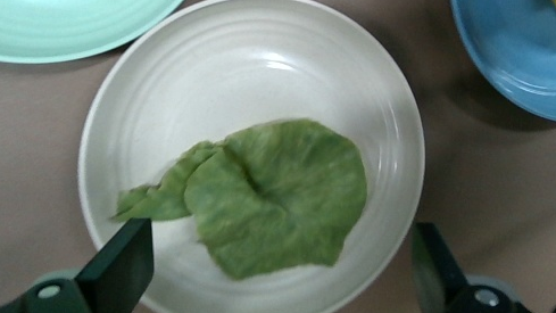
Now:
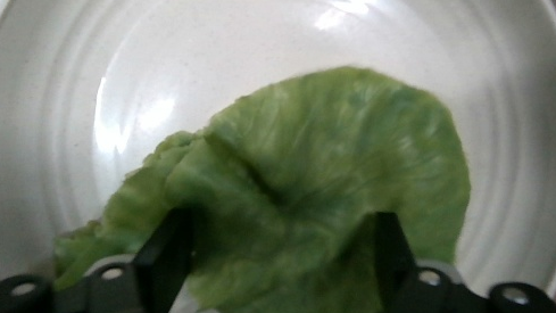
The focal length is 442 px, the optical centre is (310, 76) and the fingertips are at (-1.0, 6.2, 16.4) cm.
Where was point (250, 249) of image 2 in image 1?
[238, 214]
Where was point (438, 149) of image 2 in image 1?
[350, 169]
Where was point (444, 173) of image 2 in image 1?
[352, 183]
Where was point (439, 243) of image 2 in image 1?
[345, 225]
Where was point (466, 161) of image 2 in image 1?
[365, 178]
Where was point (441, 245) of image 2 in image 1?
[346, 226]
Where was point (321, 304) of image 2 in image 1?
[270, 249]
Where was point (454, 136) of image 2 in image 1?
[360, 163]
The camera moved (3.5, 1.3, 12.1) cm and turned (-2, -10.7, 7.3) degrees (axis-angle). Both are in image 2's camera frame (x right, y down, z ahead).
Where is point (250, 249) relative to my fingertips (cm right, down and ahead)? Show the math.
In image 1: (238, 214)
Lens distortion: small
With the camera's turn undone = (238, 214) rotated by (2, 10.7, -7.3) degrees = (338, 199)
Shift in x = 338 - 250 = 88 px
Pixels from centre = 338 - 310 = 28 px
Depth = (focal length * move right - pixels from centre * move ahead) / shift = (442 * 3.5 - 28 * 12.1) / 88 = (1547 - 338.8) / 88 = 1208.2 / 88 = 13.7 cm
Right of the camera = (x - centre x) * depth / focal length = (250 - 310) * 13.7 / 442 = -1.9 cm
Down from the camera = (y - centre y) * depth / focal length = (249 - 76) * 13.7 / 442 = 5.4 cm
From the fingertips = (right, down, depth) - fingertips = (-1.9, 5.4, 13.7) - (-1.0, 6.2, 16.4) = (-0.9, -0.8, -2.7) cm
If I closed now, would that point be between the fingertips? maybe
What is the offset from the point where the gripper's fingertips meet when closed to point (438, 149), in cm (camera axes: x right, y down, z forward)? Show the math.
In image 1: (350, 169)
Lens distortion: small, but the parallax is too slight for a reliable depth
Depth: about 14.6 cm
Right of the camera = (x - centre x) * depth / focal length = (438 - 310) * 14.6 / 442 = 4.2 cm
Down from the camera = (y - centre y) * depth / focal length = (149 - 76) * 14.6 / 442 = 2.4 cm
From the fingertips = (right, down, depth) - fingertips = (4.2, 2.4, 14.6) - (-1.0, 6.2, 16.4) = (5.2, -3.8, -1.8) cm
If I closed now, would that point be between the fingertips? no
